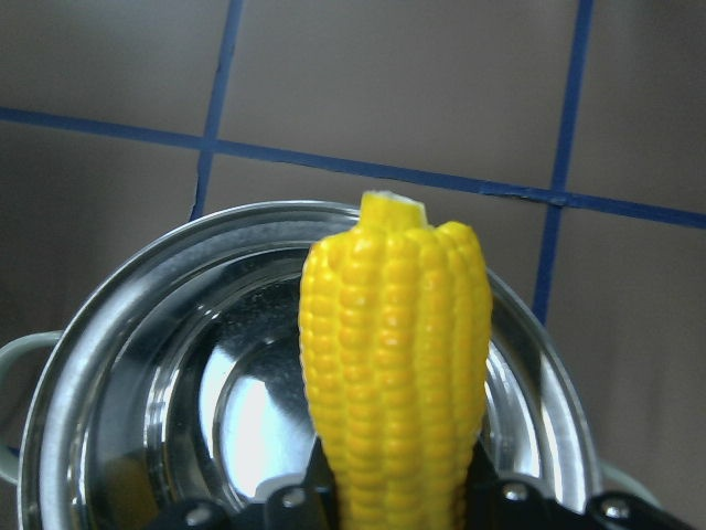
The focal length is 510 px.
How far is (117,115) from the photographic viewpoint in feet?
1.184

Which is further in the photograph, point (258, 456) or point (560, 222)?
point (560, 222)

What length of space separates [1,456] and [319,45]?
0.302m

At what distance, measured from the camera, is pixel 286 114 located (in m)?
0.354

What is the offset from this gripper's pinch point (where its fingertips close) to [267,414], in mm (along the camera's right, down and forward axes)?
(-63, 29, 142)

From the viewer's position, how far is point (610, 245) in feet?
1.099

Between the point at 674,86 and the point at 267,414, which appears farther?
the point at 674,86

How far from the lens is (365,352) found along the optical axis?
12.1cm

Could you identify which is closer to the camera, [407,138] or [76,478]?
[76,478]

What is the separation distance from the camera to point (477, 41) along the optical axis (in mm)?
352

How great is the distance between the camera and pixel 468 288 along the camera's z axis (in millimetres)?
124

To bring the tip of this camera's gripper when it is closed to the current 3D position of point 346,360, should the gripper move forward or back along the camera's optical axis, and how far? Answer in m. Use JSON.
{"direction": "back", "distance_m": 0.038}

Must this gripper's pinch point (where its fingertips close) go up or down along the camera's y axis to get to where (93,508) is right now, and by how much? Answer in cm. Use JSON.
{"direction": "down", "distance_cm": 4.9}

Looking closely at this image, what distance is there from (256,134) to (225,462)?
0.698 feet

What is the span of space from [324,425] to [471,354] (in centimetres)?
4.1

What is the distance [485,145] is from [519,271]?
8.7 cm

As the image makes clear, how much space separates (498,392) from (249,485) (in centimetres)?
16.0

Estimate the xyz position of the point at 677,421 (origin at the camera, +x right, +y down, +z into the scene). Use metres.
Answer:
(0.205, 0.098, 0.323)

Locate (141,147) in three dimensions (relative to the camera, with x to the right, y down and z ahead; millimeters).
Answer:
(-149, -84, 359)

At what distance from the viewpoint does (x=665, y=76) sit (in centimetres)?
34.3

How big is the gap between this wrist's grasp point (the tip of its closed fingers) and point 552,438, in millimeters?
79

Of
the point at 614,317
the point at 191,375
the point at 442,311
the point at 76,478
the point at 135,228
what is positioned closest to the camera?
the point at 442,311

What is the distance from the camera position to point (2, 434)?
339 millimetres

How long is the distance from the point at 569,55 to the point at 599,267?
146 millimetres

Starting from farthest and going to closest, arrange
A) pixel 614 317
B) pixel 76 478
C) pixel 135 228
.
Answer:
pixel 135 228 → pixel 614 317 → pixel 76 478

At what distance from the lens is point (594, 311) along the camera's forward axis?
332 mm

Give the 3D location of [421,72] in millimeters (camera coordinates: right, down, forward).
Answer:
(46, -134, 352)
